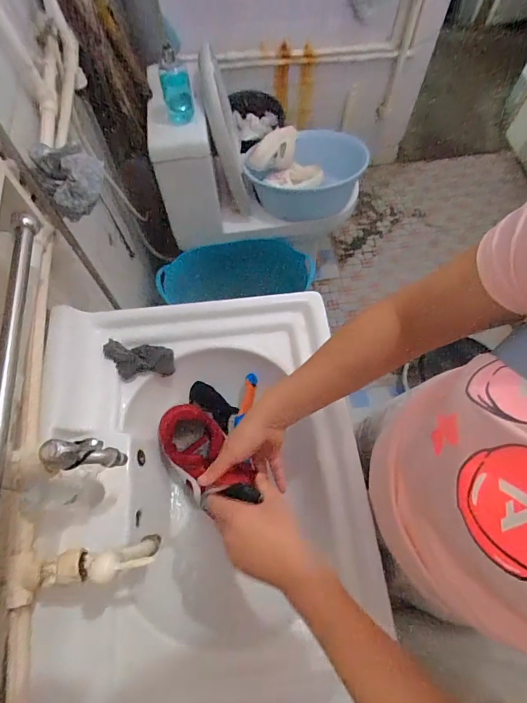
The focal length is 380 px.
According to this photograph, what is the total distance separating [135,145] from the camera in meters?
1.019

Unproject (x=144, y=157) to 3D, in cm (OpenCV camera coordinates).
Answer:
(-32.6, -53.1, 104.7)

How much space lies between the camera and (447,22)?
66.88 inches

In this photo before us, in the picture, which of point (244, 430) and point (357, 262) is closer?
point (244, 430)

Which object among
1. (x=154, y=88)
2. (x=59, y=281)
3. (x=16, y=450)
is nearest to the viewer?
(x=16, y=450)

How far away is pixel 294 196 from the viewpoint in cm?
119.2

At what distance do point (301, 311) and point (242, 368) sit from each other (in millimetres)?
150

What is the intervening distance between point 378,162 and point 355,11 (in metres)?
0.746

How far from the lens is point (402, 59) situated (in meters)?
1.601

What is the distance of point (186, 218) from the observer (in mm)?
1229

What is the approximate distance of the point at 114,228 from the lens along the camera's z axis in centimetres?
106.3

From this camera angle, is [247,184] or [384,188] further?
[384,188]

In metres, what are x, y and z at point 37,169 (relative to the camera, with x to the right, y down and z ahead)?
(-0.311, -0.250, 0.525)

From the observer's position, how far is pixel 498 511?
250mm

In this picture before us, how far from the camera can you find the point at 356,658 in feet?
1.043

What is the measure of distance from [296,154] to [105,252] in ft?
2.370

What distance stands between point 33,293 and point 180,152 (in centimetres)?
65.3

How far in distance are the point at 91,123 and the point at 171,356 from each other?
2.242 ft

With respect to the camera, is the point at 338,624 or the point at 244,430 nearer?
the point at 338,624

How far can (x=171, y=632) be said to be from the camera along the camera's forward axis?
52.2 cm

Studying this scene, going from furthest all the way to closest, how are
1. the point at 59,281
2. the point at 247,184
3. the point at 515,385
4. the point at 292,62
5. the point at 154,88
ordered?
the point at 292,62 → the point at 247,184 → the point at 154,88 → the point at 59,281 → the point at 515,385

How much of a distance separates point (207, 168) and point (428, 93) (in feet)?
4.883

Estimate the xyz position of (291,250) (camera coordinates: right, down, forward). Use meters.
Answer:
(0.103, -0.371, 1.408)
